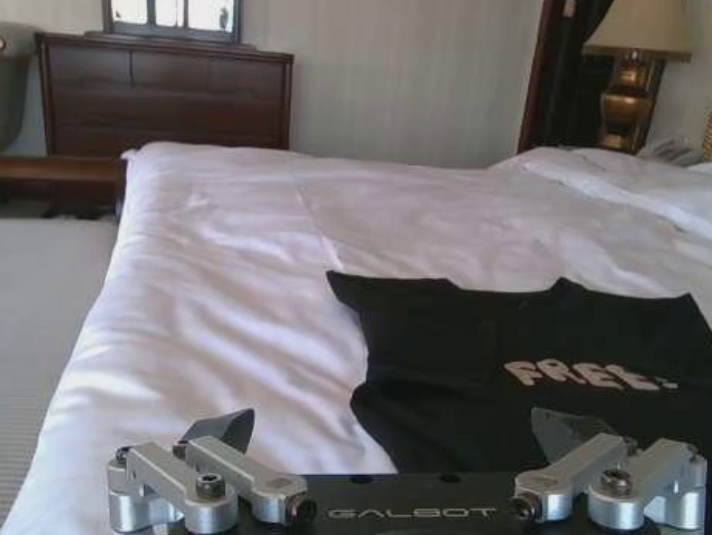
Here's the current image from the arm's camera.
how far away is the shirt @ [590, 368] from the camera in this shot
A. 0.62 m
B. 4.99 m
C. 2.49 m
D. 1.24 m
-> A. 0.62 m
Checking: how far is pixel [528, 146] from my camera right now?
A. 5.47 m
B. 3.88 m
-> B. 3.88 m
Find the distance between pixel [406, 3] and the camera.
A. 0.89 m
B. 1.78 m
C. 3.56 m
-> C. 3.56 m
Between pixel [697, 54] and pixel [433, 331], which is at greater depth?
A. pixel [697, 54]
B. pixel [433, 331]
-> A. pixel [697, 54]
